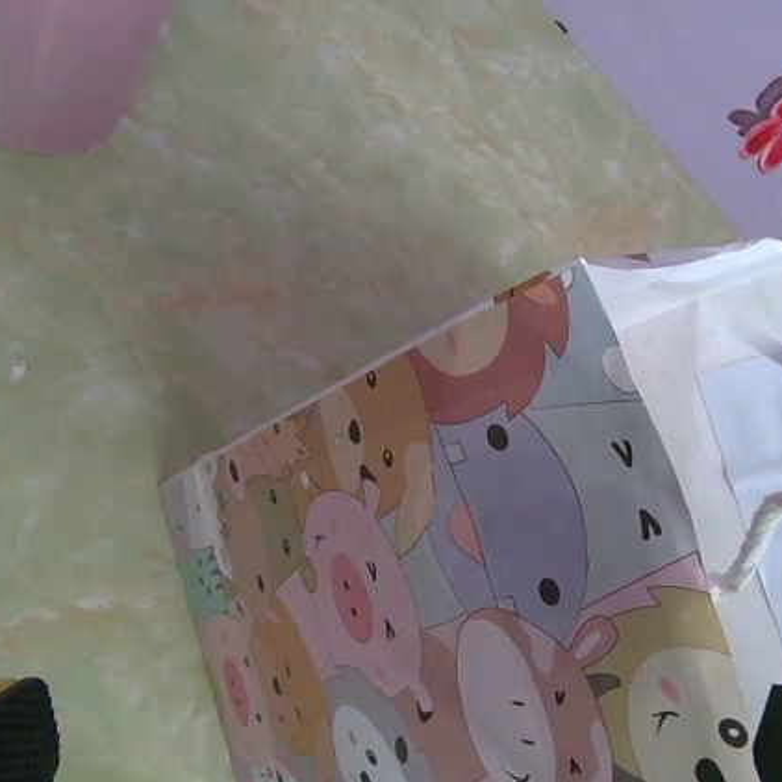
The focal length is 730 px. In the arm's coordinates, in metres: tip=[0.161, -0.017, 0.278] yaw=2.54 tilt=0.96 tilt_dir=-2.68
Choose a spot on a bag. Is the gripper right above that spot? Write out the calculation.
Bag: pixel (506, 556)
Spot straight below the gripper: (45, 659)
Error right in the picture ~ 0.059 m
Error up in the picture ~ 0.026 m
Picture right, in the arm's axes = (cos(yaw), sin(yaw)) = (cos(2.54), sin(2.54)) = (-0.824, 0.566)
Picture up, in the arm's axes = (-sin(yaw), cos(yaw)) = (-0.566, -0.824)
Move = error right * picture right + error up * picture up = 0.059 * (-0.824, 0.566) + 0.026 * (-0.566, -0.824) = (-0.063, 0.012) m
Target = tip + move = (0.161, -0.017) + (-0.063, 0.012) = (0.098, -0.005) m
Distance to move = sqrt((-0.063)**2 + 0.012**2) = 0.064 m
Lined up (within 0.02 m)? 0.064 >= 0.02, so no
